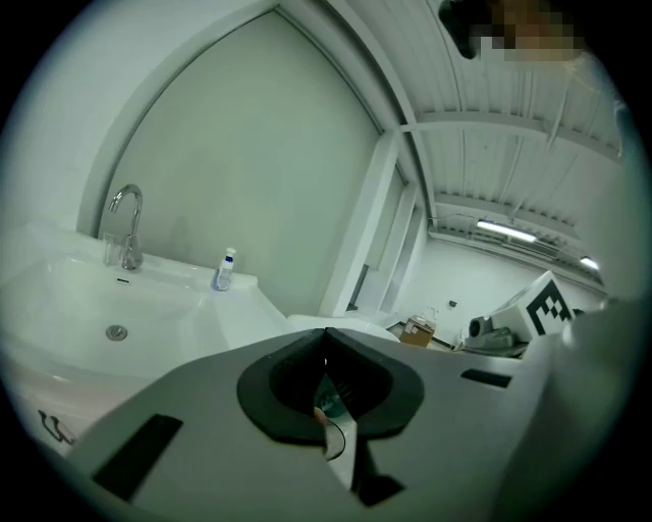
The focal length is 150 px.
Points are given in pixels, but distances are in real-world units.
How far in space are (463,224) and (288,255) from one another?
369.6cm

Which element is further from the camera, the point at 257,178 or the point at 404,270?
the point at 404,270

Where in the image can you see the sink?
[111, 305]

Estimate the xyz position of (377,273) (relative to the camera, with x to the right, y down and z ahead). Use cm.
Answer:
(76.2, 21.9, 207.0)

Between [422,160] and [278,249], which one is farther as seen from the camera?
[422,160]

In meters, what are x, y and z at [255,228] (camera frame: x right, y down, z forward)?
(-0.355, -0.154, 0.759)

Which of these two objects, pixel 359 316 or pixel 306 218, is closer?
pixel 306 218

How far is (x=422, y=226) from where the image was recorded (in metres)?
2.652

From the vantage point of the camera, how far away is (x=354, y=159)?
3.765 ft

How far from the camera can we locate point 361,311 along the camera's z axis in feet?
6.867

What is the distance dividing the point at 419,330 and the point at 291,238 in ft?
7.791

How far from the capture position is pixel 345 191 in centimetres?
117.5

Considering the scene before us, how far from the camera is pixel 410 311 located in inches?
126.35

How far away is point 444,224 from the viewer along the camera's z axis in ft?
9.694

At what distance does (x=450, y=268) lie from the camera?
9.606ft

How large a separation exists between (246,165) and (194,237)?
410mm

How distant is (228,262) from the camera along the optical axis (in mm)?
504

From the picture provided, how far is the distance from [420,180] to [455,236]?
1.786 meters
